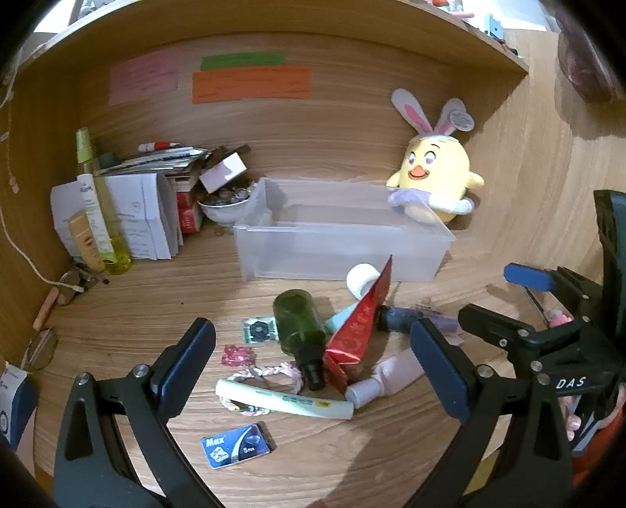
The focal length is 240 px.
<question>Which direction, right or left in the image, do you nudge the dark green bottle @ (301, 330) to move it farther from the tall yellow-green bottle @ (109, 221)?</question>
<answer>right</answer>
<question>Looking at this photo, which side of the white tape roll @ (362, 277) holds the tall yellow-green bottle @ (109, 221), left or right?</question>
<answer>left</answer>
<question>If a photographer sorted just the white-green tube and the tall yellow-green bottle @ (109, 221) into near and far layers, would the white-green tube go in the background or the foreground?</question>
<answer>the foreground</answer>
